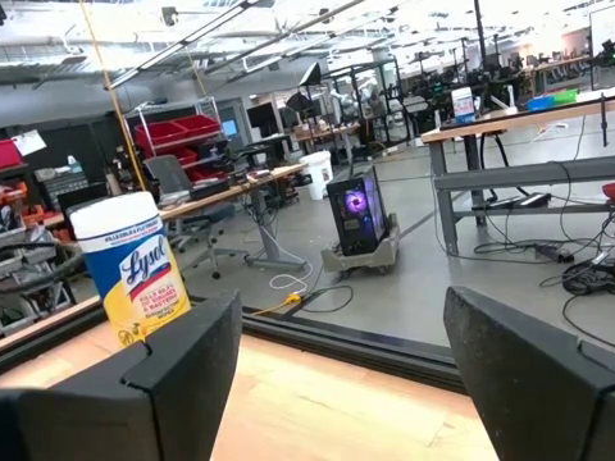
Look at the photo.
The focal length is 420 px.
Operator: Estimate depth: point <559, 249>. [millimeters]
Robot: About 2329 millimeters
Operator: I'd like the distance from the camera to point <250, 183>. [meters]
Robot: About 2.708 meters
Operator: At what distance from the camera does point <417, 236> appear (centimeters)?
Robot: About 309.5 centimeters
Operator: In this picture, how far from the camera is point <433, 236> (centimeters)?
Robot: About 301.5 centimeters
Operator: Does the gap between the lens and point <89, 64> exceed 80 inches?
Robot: Yep
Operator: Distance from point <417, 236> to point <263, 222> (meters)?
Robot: About 1.136 meters
